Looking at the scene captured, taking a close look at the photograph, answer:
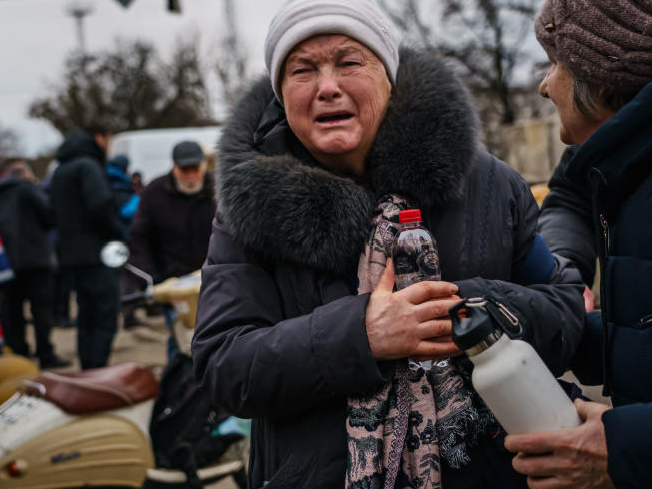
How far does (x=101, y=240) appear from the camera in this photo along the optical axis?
7.51 m

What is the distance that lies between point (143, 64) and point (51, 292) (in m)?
31.7

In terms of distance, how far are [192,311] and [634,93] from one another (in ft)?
10.6

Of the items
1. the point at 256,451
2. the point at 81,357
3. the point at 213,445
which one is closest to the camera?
the point at 256,451

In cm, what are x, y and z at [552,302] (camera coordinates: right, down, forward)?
(48, 12, 187)

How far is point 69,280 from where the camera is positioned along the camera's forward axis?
11.2 m

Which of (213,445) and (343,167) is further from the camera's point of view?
(213,445)

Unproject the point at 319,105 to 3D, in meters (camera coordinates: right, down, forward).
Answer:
(-0.01, -0.31, 1.93)

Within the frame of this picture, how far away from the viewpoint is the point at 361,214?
1.83 metres

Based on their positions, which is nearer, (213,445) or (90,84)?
(213,445)

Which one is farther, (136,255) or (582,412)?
(136,255)

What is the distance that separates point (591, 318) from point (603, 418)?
66 cm

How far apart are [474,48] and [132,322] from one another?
36.8ft

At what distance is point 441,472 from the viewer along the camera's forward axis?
1.77m

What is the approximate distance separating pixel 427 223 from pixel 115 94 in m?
39.1

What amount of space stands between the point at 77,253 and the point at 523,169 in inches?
259

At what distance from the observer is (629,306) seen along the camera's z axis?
1.64 meters

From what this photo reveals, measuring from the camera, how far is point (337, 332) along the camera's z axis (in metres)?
1.71

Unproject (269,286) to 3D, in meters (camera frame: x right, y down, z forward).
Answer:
(-0.12, 0.09, 1.88)

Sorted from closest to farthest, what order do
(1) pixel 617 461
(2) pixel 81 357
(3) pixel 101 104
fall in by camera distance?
1. (1) pixel 617 461
2. (2) pixel 81 357
3. (3) pixel 101 104

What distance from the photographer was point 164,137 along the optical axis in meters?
16.0

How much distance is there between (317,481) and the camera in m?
1.74

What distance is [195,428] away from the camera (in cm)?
458
